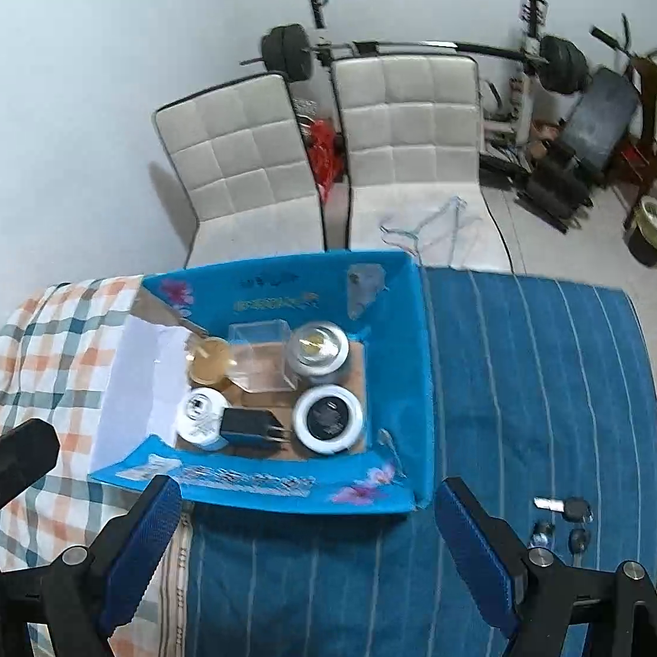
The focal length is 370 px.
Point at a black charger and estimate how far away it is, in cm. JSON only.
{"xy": [248, 431], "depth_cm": 36.9}
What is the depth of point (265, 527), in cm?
37.8
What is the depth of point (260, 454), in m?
0.41
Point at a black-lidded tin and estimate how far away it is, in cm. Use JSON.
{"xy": [327, 419], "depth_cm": 37.9}
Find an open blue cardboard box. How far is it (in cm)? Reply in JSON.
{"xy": [403, 382], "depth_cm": 32.8}
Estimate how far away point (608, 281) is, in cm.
112.0
